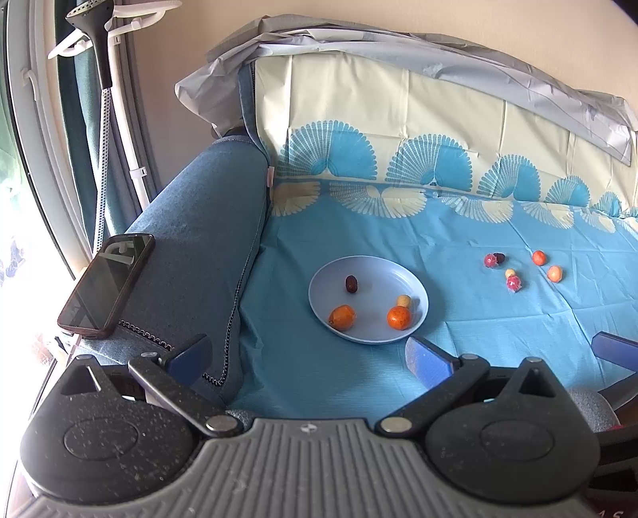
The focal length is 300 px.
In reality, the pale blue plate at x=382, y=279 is 199 millimeters wide.
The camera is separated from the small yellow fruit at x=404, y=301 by 468 millimeters.
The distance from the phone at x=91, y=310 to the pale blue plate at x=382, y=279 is 458 millimeters.
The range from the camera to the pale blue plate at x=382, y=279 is 532 millimeters.
